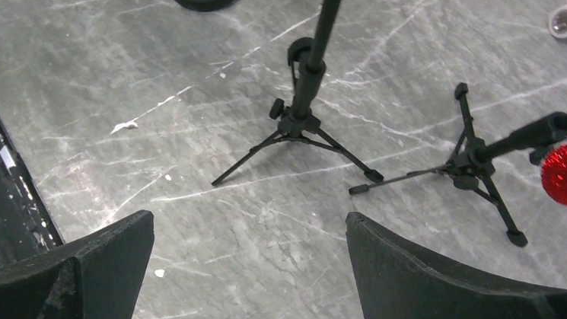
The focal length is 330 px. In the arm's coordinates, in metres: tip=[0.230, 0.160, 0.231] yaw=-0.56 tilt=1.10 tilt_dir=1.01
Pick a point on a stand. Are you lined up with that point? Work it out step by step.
Stand: at (295, 119)
Where the gripper would land, going straight down: (254, 241)
Error right in the image ≈ 0.040 m
Error up in the image ≈ 0.115 m
Image right, in the arm's axes = (cos(yaw), sin(yaw)) = (cos(-0.56), sin(-0.56)) = (0.847, -0.531)
Image up, in the arm's axes = (-sin(yaw), cos(yaw)) = (0.531, 0.847)
Move = error right * image right + error up * image up = 0.040 * (0.847, -0.531) + 0.115 * (0.531, 0.847) = (0.095, 0.076) m
New position = tip + move = (0.230, 0.160) + (0.095, 0.076) = (0.325, 0.236) m
Length of the move = sqrt(0.095^2 + 0.076^2) = 0.122 m
Lined up (within 0.02 m)? 0.122 >= 0.02, so no
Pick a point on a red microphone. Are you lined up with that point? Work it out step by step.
Red microphone: at (559, 164)
Where the gripper would land, going straight down: (254, 241)
Error right in the image ≈ 0.177 m
Error up in the image ≈ 0.036 m
Image right, in the arm's axes = (cos(yaw), sin(yaw)) = (cos(-0.56), sin(-0.56)) = (0.847, -0.531)
Image up, in the arm's axes = (-sin(yaw), cos(yaw)) = (0.531, 0.847)
Move = error right * image right + error up * image up = 0.177 * (0.847, -0.531) + 0.036 * (0.531, 0.847) = (0.169, -0.063) m
New position = tip + move = (0.230, 0.160) + (0.169, -0.063) = (0.399, 0.097) m
Length of the move = sqrt(0.169^2 + (-0.063)^2) = 0.180 m
Lined up (within 0.02 m)? 0.180 >= 0.02, so no
